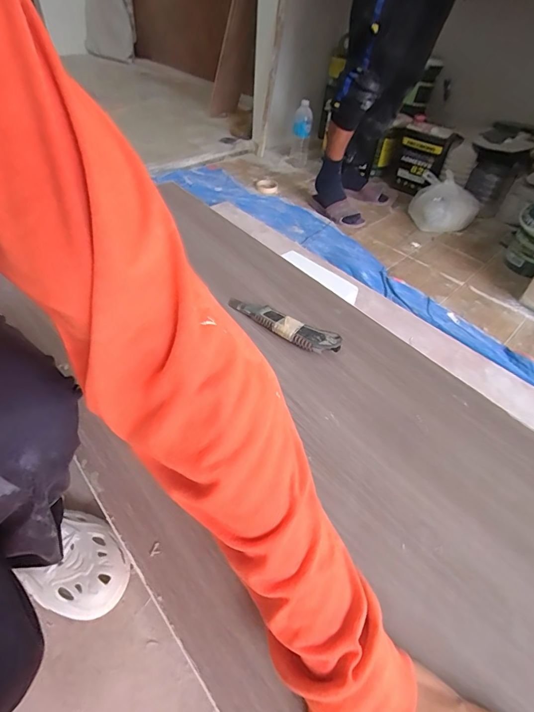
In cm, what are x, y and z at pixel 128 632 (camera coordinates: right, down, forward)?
(-18.5, 36.8, 50.9)

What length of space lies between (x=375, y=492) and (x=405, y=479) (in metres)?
0.04

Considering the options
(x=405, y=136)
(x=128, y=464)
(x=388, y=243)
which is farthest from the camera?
(x=405, y=136)

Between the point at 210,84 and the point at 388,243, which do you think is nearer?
the point at 388,243

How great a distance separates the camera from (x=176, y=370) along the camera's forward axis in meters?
0.20

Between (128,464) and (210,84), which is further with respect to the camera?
(210,84)

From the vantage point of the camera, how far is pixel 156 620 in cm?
52.1

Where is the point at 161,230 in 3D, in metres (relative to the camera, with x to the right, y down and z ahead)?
(-0.054, -0.064, 0.195)

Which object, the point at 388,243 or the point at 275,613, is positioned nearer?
the point at 275,613

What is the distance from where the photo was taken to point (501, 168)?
1.39 meters

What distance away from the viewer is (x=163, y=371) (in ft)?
0.65

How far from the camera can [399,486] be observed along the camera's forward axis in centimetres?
36.5

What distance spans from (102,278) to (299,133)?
1823 millimetres

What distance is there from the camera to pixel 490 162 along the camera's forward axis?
4.563 feet

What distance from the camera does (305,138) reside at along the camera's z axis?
5.756 feet

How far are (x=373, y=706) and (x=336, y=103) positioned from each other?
54.70 inches

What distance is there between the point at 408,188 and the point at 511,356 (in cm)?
94.3

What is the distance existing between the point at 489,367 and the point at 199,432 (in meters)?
0.90

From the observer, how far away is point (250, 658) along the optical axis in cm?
26.9

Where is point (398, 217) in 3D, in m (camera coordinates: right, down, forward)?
(0.509, -0.538, 1.487)

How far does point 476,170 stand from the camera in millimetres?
1454

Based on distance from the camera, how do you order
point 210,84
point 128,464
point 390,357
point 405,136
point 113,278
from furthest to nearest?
point 210,84, point 405,136, point 390,357, point 128,464, point 113,278

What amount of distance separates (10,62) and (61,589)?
22.37 inches
